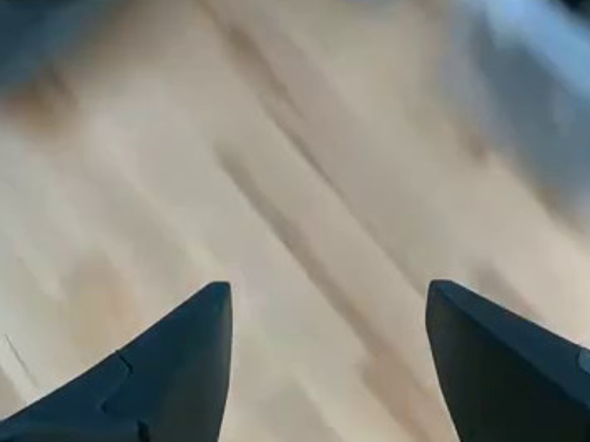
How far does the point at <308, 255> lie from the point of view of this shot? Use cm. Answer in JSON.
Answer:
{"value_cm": 32}
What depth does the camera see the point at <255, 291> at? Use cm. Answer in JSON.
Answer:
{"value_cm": 32}
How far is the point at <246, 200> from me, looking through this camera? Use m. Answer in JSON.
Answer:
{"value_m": 0.33}
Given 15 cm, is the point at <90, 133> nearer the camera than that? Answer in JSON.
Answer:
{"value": false}
